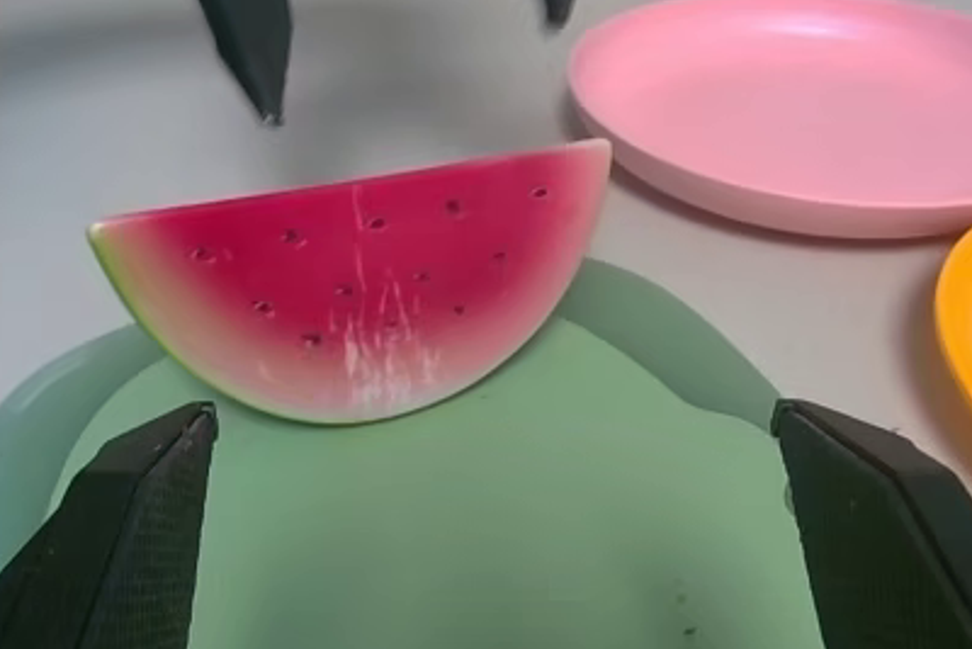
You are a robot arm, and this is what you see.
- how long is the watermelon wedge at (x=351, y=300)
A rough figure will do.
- roughly 12 cm
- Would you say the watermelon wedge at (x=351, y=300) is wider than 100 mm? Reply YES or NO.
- NO
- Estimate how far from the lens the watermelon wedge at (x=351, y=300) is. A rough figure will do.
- roughly 26 cm
